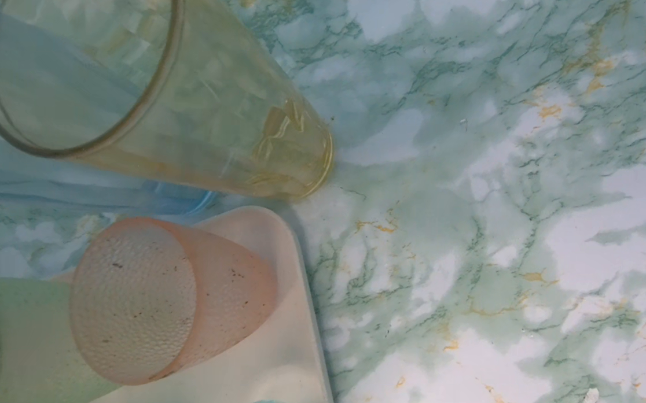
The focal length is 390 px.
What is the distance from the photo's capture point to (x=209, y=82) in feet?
0.529

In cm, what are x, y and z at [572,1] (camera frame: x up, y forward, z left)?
(11.7, 21.8, -15.1)

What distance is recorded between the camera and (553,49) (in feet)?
0.715

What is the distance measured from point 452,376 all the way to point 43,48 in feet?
0.769

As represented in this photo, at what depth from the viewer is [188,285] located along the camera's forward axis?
0.204 m

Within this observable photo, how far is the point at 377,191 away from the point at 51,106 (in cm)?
15.2

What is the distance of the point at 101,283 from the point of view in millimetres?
226

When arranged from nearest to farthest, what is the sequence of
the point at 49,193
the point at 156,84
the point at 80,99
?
the point at 156,84
the point at 80,99
the point at 49,193

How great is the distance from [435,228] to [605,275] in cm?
10.2

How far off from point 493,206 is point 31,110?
0.209 meters

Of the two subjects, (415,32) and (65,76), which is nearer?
(65,76)

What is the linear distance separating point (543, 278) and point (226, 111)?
0.179m

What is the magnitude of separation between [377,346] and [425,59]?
0.176m

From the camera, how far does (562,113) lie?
0.686 feet

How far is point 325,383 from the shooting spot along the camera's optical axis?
0.787 ft

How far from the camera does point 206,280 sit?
0.202 meters

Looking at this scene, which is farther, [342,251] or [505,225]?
[342,251]

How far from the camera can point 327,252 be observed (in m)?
0.264

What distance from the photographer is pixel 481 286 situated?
0.703 ft

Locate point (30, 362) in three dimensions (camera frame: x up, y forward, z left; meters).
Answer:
(-0.071, 0.220, 0.128)

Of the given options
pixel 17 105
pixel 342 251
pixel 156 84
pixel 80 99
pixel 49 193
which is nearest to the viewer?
pixel 156 84

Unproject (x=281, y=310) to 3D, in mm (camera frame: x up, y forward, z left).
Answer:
(-67, 268, 24)

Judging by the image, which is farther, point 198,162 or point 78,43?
point 78,43
